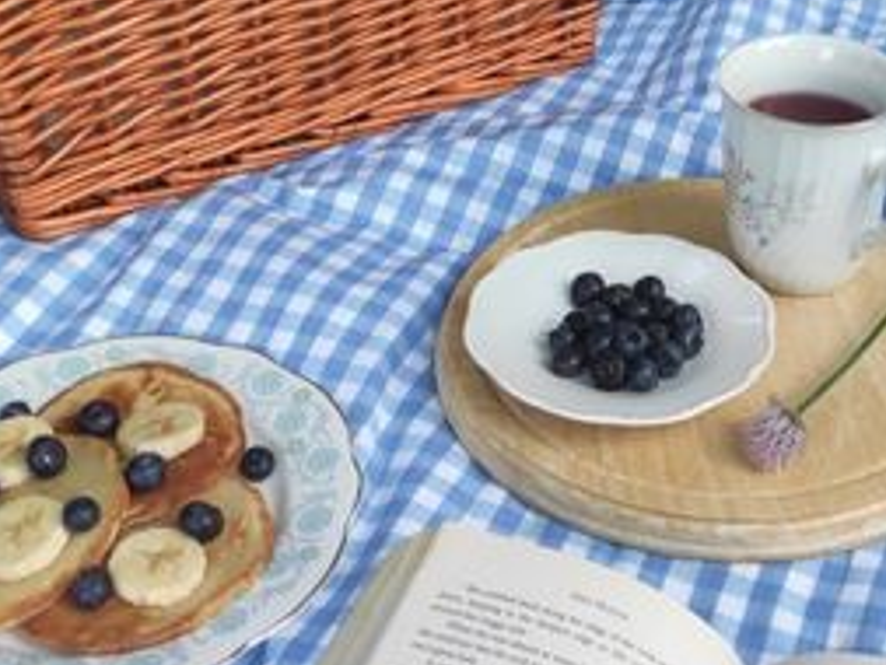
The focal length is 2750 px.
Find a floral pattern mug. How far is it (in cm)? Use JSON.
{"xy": [814, 159], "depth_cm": 116.0}
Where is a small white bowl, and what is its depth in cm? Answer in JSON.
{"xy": [618, 260], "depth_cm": 121.9}
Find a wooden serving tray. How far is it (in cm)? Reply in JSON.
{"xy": [695, 460], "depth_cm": 113.3}
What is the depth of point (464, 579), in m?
1.050
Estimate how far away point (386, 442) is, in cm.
118.6
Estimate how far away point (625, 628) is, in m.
1.026
